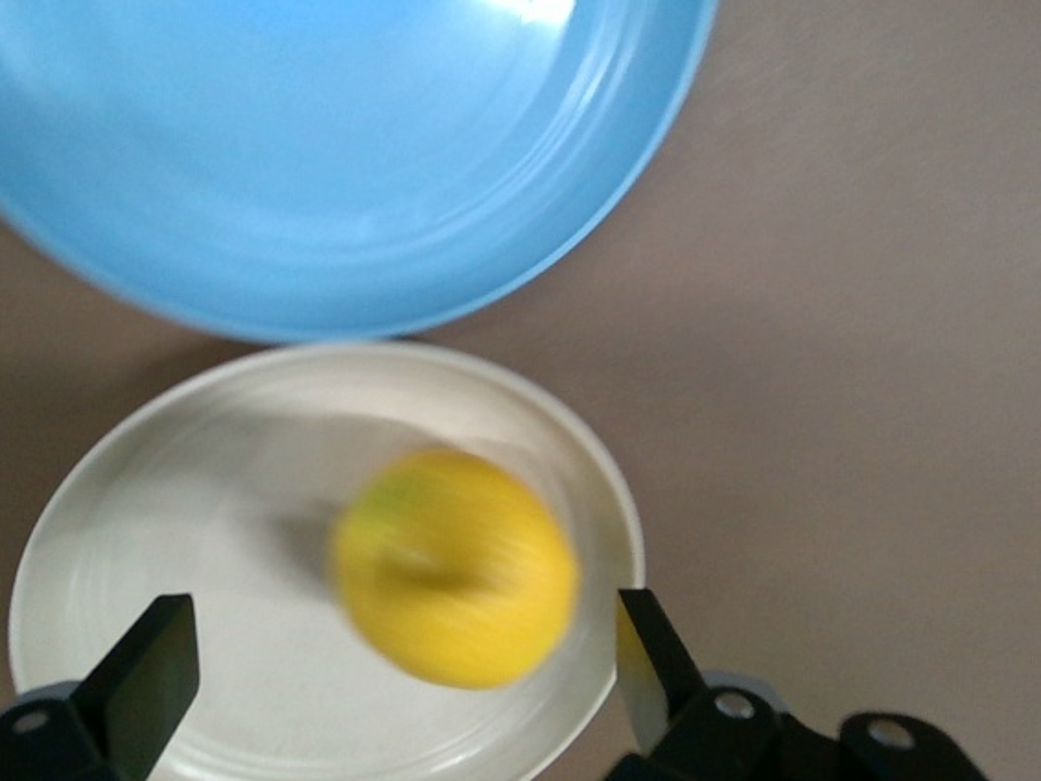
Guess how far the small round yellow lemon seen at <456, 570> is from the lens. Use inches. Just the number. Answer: 8.2
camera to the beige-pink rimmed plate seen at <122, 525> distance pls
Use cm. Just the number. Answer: 23.1
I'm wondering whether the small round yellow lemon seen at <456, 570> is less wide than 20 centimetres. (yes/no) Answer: yes
